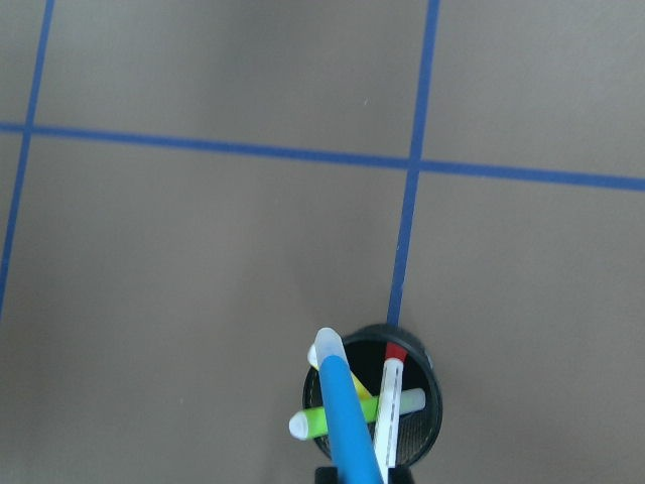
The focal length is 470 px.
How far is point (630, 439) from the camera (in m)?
0.35
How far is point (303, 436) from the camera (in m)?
0.29
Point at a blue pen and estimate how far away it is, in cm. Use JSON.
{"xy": [353, 453], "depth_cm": 16.6}
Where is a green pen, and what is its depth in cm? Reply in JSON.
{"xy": [307, 424], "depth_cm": 28.8}
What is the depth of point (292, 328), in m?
0.41
